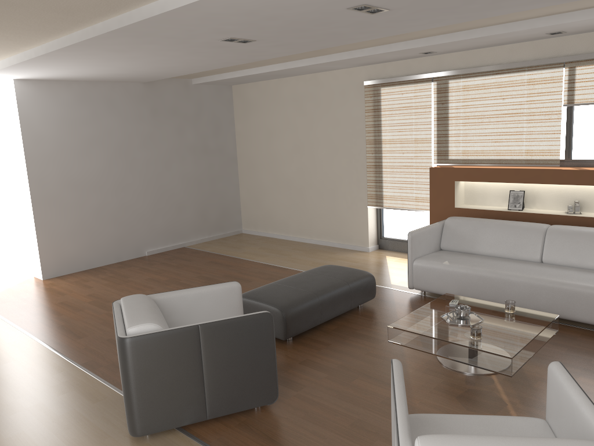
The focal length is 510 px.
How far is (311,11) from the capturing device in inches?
136

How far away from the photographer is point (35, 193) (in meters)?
6.48

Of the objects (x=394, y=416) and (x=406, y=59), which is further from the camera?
(x=406, y=59)

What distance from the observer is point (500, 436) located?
5.68 feet

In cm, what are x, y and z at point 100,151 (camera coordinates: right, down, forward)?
(-269, -97, 705)

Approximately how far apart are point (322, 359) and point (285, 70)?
4.21m

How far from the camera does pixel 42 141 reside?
649cm

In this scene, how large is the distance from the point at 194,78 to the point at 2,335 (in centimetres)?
468

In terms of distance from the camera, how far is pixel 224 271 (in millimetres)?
6591

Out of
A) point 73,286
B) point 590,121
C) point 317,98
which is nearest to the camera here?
point 590,121

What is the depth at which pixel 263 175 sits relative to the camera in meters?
8.45

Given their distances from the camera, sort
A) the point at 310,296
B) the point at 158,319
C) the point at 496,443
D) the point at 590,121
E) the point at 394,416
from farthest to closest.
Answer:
the point at 590,121 > the point at 310,296 > the point at 158,319 > the point at 394,416 > the point at 496,443

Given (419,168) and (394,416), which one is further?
(419,168)

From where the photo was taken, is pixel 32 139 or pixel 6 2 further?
pixel 32 139

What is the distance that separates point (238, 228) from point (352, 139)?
9.46ft

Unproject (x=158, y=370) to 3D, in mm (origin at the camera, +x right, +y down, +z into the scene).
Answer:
(-791, 840, 2940)

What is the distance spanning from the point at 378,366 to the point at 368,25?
2.61 meters

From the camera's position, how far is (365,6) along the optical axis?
10.9 ft

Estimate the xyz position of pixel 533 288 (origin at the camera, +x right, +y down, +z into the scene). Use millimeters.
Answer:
(2041, 562, 4430)

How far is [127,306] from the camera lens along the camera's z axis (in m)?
3.24

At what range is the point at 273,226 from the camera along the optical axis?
847 centimetres

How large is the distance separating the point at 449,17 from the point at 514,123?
213 cm

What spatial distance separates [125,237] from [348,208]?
3.23 meters
